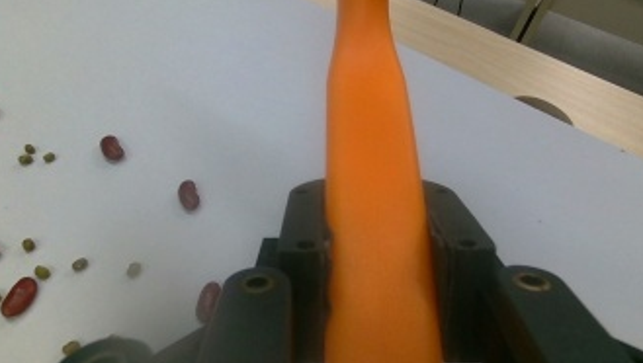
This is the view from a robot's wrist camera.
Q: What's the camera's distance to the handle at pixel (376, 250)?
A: 0.08m.
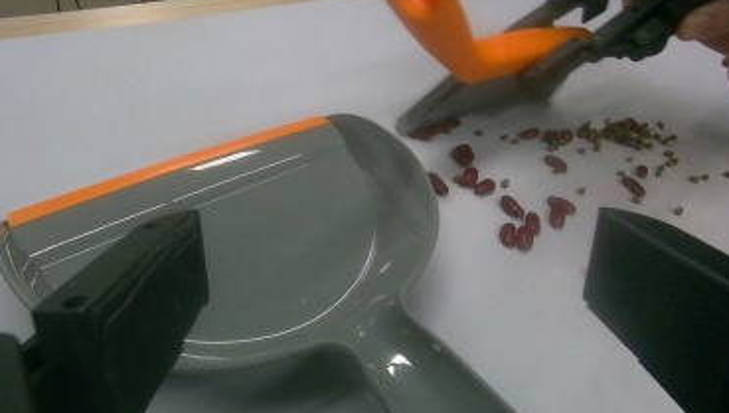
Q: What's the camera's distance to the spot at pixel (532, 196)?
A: 0.26m.
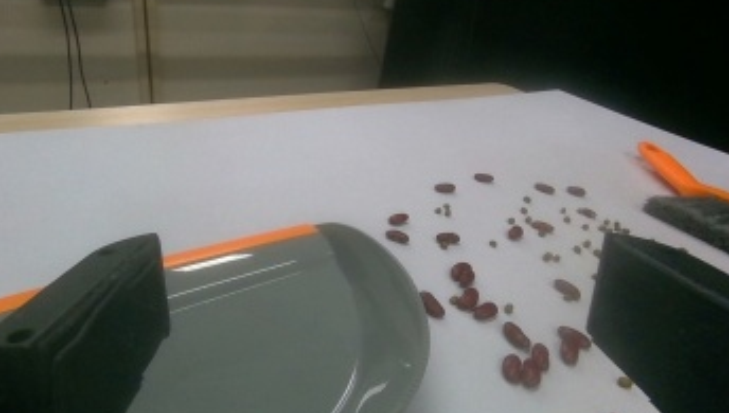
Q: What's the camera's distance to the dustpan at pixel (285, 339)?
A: 0.20m.
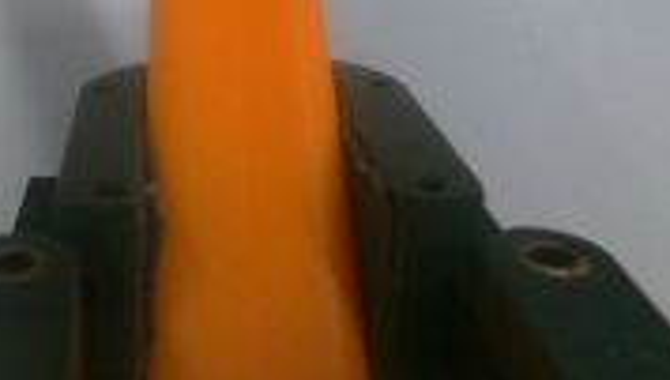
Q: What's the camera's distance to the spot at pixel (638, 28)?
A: 0.22m.
